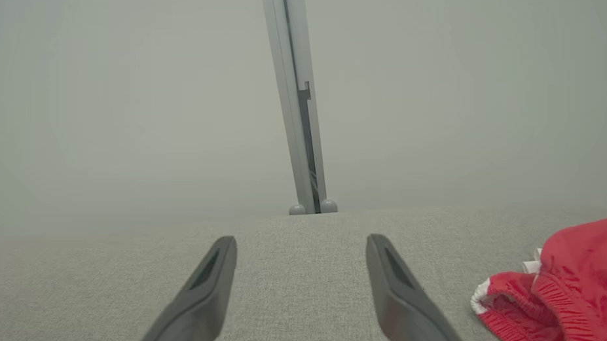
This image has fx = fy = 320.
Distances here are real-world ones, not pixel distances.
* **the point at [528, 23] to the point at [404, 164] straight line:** 31.5 cm
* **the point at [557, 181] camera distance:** 66.5 cm
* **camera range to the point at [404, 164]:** 69.1 cm
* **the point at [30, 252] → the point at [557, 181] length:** 96.2 cm
